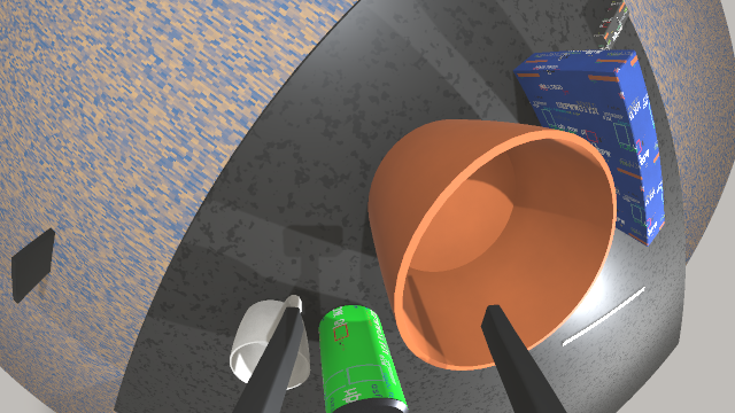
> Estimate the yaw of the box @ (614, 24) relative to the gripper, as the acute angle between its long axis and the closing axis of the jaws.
Roughly 52 degrees.
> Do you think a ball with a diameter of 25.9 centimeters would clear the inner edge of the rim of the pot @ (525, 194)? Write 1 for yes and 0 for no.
0
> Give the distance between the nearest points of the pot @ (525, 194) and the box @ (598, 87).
Roughly 4.2 centimeters.
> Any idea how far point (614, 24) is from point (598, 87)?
Roughly 18.5 centimeters.
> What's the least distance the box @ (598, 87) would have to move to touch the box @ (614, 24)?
Roughly 9.9 centimeters.
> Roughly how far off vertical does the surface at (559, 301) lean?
Roughly 2 degrees.
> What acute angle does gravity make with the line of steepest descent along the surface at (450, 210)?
Roughly 90 degrees.
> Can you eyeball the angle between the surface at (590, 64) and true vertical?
Roughly 0 degrees.
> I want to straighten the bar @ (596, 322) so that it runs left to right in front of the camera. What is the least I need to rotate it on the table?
Roughly 13 degrees.
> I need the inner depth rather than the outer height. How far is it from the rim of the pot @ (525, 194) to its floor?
Roughly 11.8 centimeters.
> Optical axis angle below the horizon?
Roughly 66 degrees.
